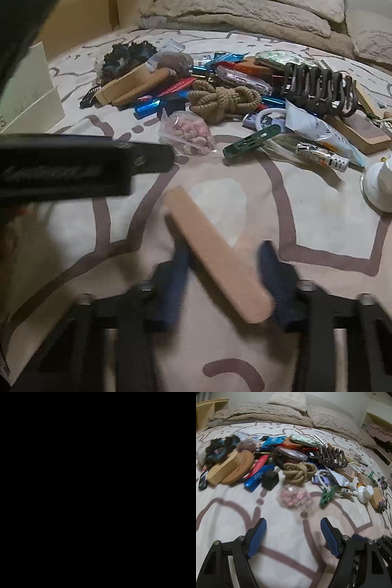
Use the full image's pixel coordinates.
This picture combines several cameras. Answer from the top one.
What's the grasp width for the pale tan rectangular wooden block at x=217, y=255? It measures about 1.7cm.
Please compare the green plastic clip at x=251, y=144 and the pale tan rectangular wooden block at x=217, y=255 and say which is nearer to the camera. Closer: the pale tan rectangular wooden block
